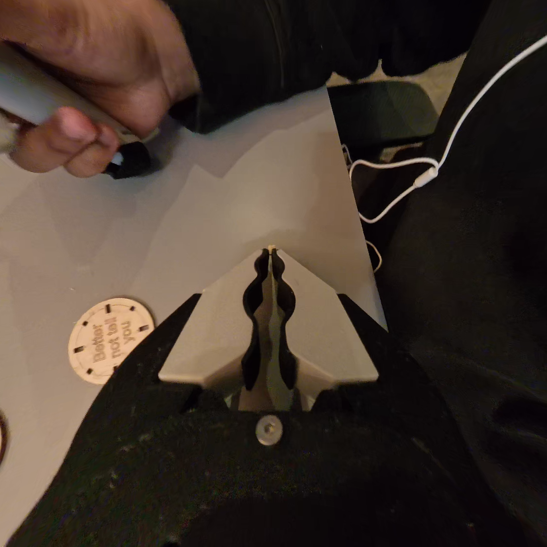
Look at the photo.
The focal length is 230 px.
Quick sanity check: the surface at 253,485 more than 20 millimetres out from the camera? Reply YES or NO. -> YES
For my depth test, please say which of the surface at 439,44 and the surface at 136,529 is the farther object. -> surface at 439,44
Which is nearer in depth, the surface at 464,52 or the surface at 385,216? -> surface at 385,216
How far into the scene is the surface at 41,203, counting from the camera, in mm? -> 181
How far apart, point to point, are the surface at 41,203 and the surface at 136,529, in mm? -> 235
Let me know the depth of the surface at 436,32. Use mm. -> 195
